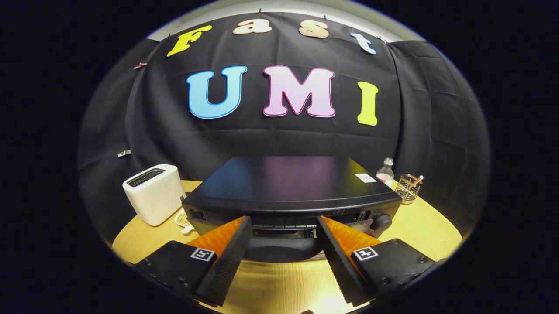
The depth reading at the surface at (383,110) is 26.1 in.
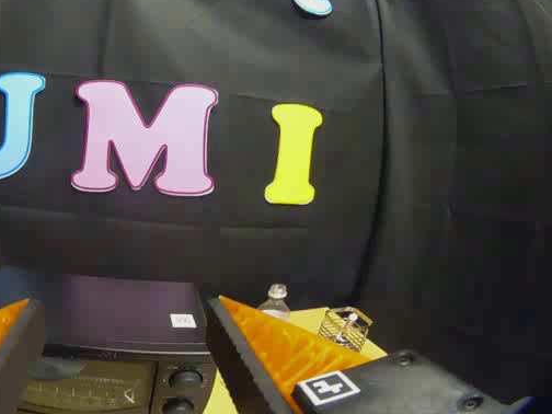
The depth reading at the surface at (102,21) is 28.0 in.
